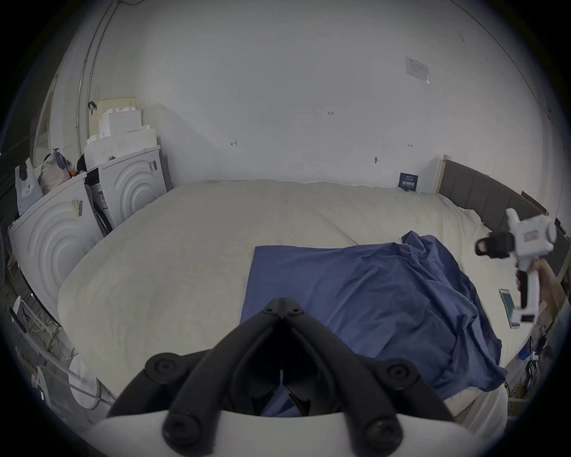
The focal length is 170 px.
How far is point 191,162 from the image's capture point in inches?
44.04

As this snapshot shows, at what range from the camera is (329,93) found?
81.0 cm

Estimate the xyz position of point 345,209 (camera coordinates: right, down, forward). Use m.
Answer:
(0.251, -0.084, 0.677)

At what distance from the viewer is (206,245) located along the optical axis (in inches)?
18.40

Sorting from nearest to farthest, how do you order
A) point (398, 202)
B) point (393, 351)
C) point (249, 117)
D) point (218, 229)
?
1. point (393, 351)
2. point (218, 229)
3. point (398, 202)
4. point (249, 117)

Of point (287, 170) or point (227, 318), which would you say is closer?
point (227, 318)

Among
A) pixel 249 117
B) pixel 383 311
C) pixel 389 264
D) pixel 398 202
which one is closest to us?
pixel 383 311

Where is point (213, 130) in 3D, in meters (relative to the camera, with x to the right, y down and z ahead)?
(-0.511, -0.695, 0.991)

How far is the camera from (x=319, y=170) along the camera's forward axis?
42.40 inches

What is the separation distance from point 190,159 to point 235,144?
40.9 centimetres

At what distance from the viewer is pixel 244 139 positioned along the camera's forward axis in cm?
101.6

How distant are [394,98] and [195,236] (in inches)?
54.51

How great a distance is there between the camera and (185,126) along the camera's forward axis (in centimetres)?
97.0

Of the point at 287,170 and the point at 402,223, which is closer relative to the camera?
the point at 402,223

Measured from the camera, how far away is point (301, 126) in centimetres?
94.4

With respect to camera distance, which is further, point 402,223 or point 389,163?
point 389,163

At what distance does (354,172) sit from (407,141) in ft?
1.595

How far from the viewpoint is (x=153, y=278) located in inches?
13.57

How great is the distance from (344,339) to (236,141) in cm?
119.7

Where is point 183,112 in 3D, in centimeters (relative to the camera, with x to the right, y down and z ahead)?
(-76.6, -87.1, 91.3)

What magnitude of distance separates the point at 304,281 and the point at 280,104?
3.429 feet

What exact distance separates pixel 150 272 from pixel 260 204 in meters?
0.494

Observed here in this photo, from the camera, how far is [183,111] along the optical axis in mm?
909
